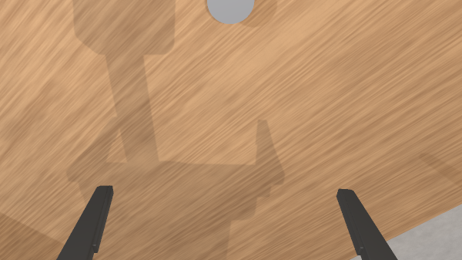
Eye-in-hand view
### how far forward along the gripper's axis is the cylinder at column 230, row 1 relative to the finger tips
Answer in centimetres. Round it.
about 19 cm

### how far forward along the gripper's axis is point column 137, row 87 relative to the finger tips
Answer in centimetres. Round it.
about 22 cm

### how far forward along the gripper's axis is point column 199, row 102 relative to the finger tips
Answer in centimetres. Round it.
about 22 cm

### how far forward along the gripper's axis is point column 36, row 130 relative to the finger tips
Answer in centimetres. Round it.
about 22 cm

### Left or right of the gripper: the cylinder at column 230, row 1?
right

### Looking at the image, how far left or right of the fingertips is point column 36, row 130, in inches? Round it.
left: 7 in

